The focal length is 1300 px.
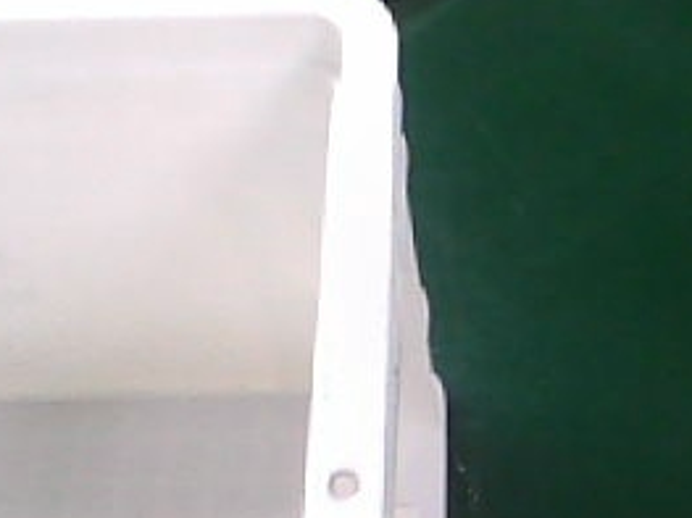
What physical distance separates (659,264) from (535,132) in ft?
0.291

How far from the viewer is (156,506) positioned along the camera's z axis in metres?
0.497

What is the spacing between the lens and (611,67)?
23.65 inches

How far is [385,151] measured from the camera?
1.010ft

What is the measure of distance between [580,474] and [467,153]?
0.537 feet

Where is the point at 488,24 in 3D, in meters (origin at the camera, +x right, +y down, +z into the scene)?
(0.068, -0.112, 0.625)

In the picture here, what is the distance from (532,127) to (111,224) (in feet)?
0.763

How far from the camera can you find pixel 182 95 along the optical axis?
0.368 m

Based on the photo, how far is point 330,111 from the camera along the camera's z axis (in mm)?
362

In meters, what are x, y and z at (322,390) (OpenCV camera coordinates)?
(-0.005, 0.028, 0.275)

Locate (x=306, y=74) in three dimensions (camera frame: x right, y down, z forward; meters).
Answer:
(-0.010, -0.049, 0.354)

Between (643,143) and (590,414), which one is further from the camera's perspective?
(643,143)

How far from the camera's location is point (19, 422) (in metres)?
0.519

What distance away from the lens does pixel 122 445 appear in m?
0.510

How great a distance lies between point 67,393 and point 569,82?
0.860 feet

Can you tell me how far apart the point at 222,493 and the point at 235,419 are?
2.8 centimetres

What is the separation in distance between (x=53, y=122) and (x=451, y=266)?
0.214 metres

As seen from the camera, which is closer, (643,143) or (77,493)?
(77,493)

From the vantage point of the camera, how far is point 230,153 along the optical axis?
385mm

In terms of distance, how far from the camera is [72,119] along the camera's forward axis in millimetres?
382
